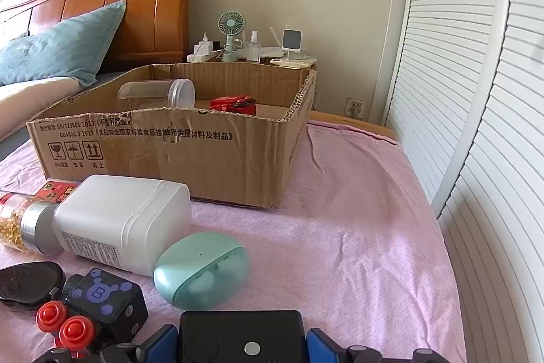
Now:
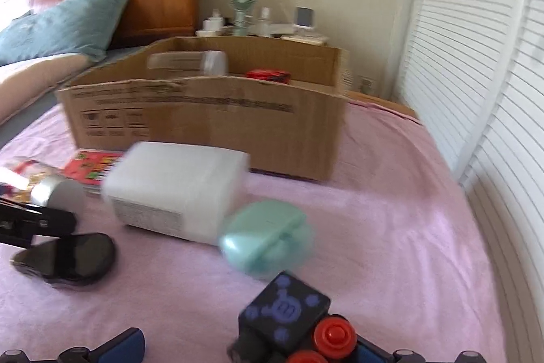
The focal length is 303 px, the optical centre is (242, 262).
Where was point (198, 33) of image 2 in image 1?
[188, 58]
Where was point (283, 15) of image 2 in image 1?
[273, 38]
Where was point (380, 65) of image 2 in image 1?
[369, 85]
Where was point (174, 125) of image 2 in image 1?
[127, 157]
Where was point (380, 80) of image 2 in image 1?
[369, 101]
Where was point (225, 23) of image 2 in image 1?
[215, 47]
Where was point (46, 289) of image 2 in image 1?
[3, 312]
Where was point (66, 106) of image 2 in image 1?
[34, 138]
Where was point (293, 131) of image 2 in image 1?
[235, 159]
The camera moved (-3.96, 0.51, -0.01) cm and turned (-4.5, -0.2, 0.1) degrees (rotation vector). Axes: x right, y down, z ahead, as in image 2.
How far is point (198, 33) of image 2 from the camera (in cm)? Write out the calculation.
In image 1: (188, 58)
Lens distortion: too large to triangulate
Depth by eye ≈ 85.6 cm
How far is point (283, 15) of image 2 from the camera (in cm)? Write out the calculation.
In image 1: (273, 38)
Lens distortion: too large to triangulate
Depth by eye ≈ 89.8 cm
